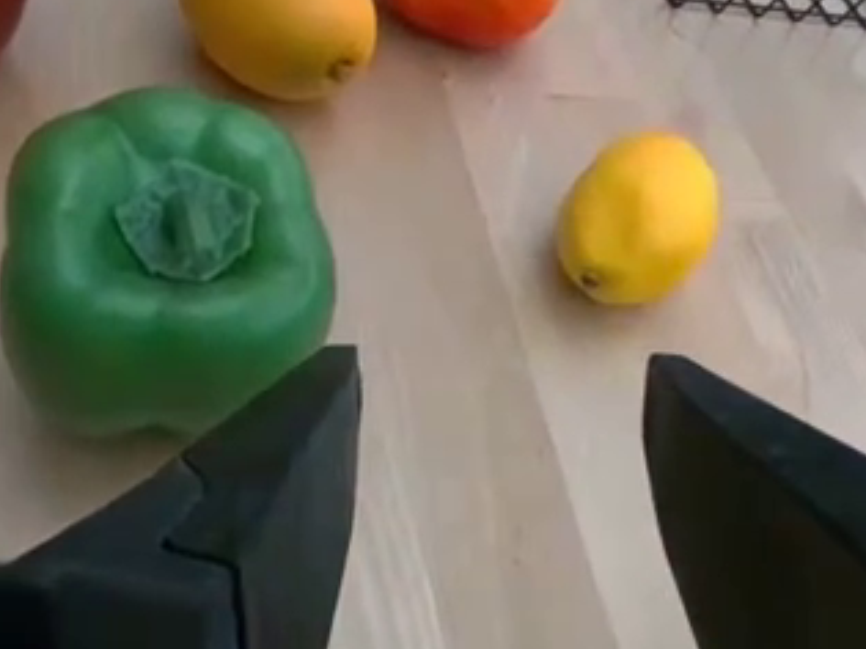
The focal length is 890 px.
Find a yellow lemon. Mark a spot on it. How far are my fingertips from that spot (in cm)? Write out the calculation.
Where the fingertips would meet: at (512, 381), depth: about 10.9 cm
Yellow lemon: at (636, 224), depth: about 28.3 cm
Ahead = object depth - fingertip depth = 28.3 - 10.9 = 17.4 cm
Right of the fingertips: about 5.6 cm
Down from the fingertips: about -2.0 cm
Total distance = sqrt(ahead^2 + right^2 + down^2) = sqrt(17.4^2 + 5.6^2 + (-2.0)^2) = 18.4 cm
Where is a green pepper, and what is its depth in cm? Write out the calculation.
Pixel: (166, 268)
Edge pixels: (166, 89), (166, 427)
Span in the image = 427 - 89 = 338 px
Real span: about 7.6 cm
Depth = focal length * real span / span in the image = 890 * 7.6 / 338 = 20.0 cm
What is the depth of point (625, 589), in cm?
24.7
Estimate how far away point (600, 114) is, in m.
0.375
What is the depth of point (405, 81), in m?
0.351
